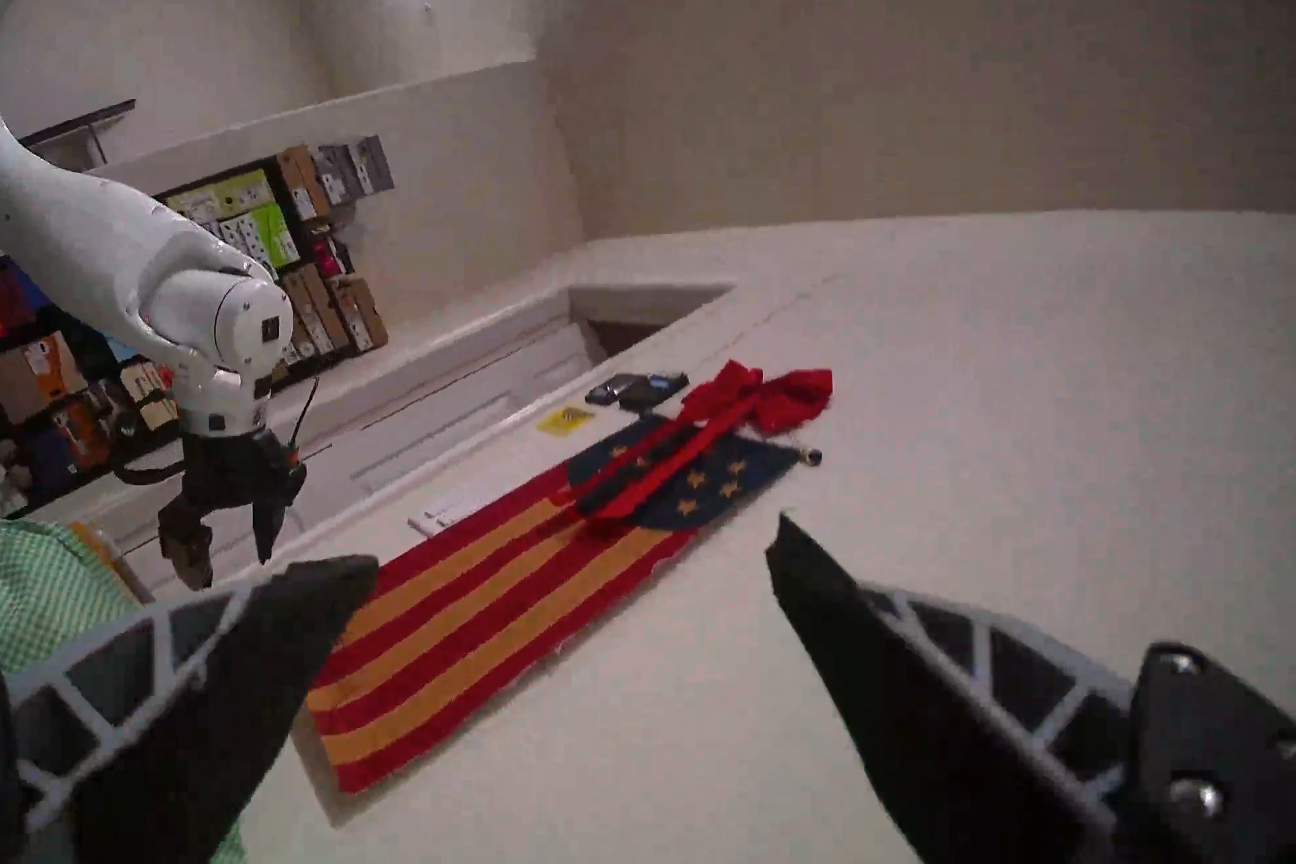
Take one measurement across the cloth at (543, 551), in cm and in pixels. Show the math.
True size ≈ 65.9 cm
Opposite edges: (317, 729), (694, 433)
Size in the image = √((694 − 317)² + (729 − 433)²) = 479 px
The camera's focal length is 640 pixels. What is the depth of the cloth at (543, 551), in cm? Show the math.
Depth = focal length × true size / size in the image = 640 × 65.9 / 479 = 88.1 cm
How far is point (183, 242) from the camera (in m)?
0.502
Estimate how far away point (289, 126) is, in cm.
211.0
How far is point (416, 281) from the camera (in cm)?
244.4
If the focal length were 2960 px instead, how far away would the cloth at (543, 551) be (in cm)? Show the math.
Depth = focal length × true size / size in the image = 2960 × 65.9 / 479 = 407.2 cm
